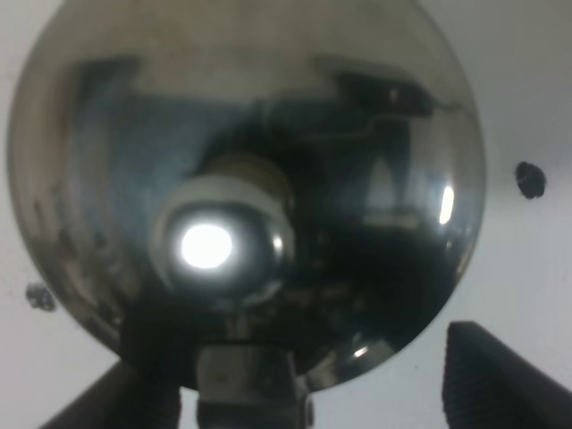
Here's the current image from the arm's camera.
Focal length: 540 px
In this image, is pixel (525,302) over 34 cm away from the camera? Nope.
Let me know the depth of pixel (532,239). Measure in centimeters. A rough figure will do. 17 cm.
Pixel (5,387) and pixel (488,265): which is further from the camera? The farther one is pixel (5,387).
Distance of pixel (407,367) from the lens in centimeters? A rough figure will do. Somewhere near 19 cm.
Depth reading at pixel (50,412) in centimeters? A rough figure will do. It's roughly 21 cm from the lens.
